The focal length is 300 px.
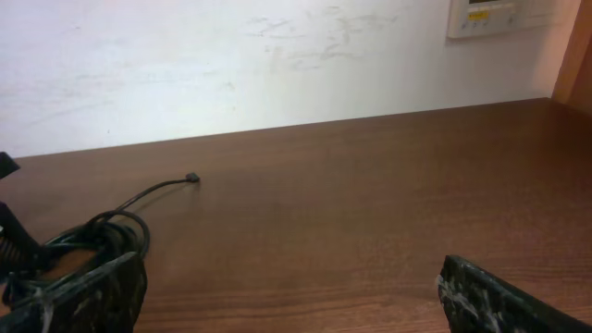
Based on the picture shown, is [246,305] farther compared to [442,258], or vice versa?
[442,258]

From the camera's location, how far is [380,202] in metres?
0.387

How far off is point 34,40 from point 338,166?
57.0 centimetres

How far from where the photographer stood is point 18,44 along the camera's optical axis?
52.4 cm

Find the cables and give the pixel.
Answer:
[102, 237]

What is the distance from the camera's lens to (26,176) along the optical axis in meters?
0.551

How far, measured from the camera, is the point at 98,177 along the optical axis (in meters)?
0.520

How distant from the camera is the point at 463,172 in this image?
1.397 ft

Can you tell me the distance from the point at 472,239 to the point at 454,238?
1.7 centimetres

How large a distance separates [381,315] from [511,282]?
0.126 metres

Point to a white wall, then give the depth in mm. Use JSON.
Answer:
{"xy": [277, 64], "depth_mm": 566}

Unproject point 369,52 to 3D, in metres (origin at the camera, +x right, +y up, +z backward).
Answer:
(0.143, 0.213, -0.565)

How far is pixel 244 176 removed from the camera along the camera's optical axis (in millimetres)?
475

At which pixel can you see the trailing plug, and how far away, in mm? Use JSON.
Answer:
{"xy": [192, 177], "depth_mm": 470}

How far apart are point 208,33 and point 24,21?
0.307m

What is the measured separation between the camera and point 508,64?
591 millimetres

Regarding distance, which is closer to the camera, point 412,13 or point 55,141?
point 412,13

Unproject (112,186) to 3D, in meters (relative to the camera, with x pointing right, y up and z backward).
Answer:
(-0.297, -0.035, -0.490)

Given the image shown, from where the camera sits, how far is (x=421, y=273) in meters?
0.288

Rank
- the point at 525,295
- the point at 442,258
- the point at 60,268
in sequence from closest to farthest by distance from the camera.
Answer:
1. the point at 525,295
2. the point at 442,258
3. the point at 60,268
